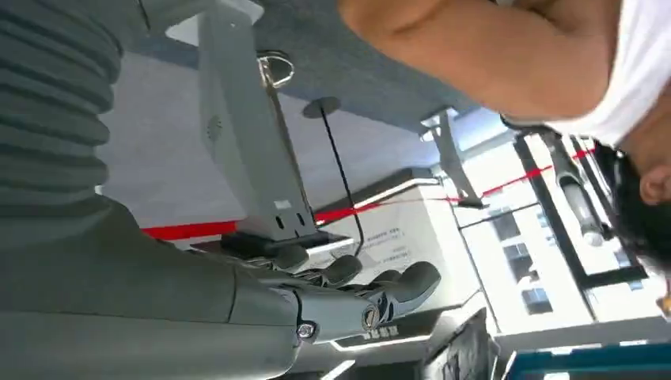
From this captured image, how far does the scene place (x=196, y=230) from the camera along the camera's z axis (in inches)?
47.46

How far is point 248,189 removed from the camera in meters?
1.13

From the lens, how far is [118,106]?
69.29 inches

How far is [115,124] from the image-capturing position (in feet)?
6.21

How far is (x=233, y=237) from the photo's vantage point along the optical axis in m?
1.14
